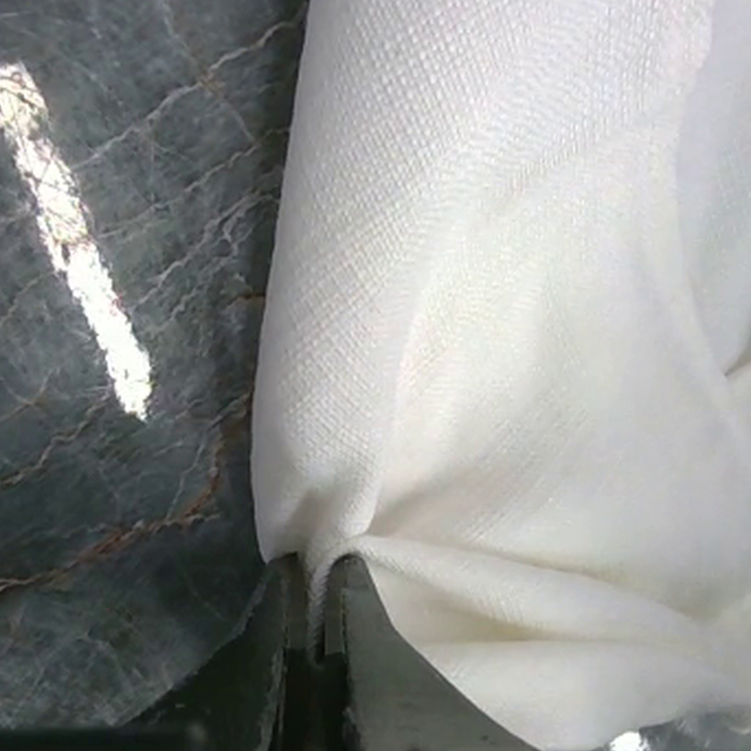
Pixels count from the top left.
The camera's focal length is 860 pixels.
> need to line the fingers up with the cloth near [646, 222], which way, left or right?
right
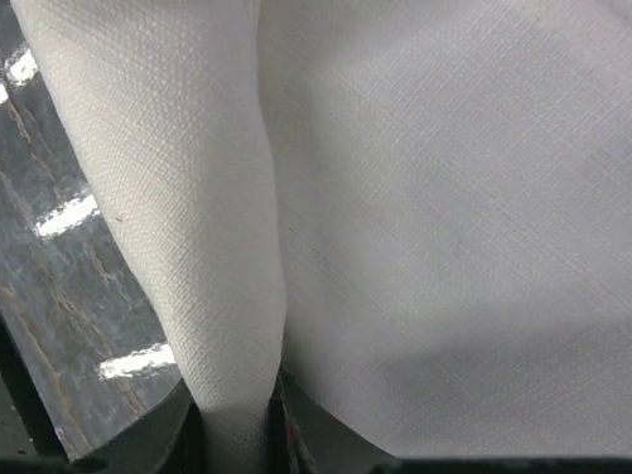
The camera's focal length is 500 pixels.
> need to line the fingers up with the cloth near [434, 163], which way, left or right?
right
